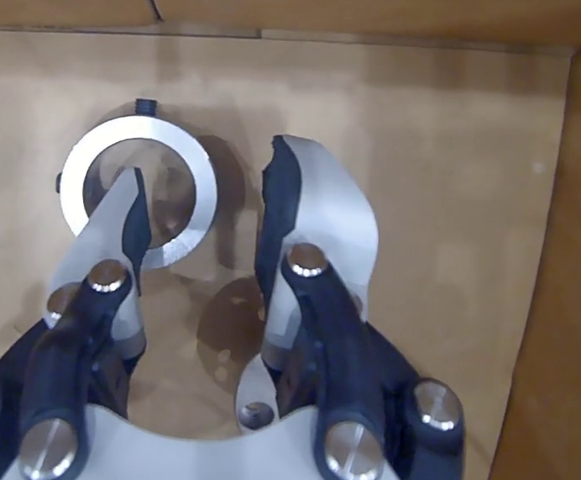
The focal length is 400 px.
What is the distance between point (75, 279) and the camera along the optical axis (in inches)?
3.27

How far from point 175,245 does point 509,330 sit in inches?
5.46

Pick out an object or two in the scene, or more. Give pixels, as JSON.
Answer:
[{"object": "metal ring", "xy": [137, 143]}]

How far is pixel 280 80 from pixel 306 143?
0.141ft

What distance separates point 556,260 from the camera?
0.543 ft

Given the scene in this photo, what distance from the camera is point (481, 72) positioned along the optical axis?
0.468 feet

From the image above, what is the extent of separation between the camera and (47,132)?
119mm

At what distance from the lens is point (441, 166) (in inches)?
5.92

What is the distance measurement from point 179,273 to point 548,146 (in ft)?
0.471

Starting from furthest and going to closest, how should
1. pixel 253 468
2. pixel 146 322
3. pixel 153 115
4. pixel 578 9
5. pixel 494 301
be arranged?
pixel 494 301
pixel 146 322
pixel 153 115
pixel 578 9
pixel 253 468

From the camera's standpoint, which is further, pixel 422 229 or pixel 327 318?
pixel 422 229

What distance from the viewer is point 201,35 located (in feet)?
0.389

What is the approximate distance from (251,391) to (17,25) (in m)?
0.140

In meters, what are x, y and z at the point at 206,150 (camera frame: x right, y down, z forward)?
(-0.029, -0.030, 0.131)

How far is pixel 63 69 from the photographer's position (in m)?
0.113

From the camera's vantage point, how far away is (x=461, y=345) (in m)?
0.176

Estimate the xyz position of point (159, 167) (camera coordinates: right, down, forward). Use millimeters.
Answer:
(-45, -24, 130)

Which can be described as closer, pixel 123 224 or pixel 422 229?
pixel 123 224
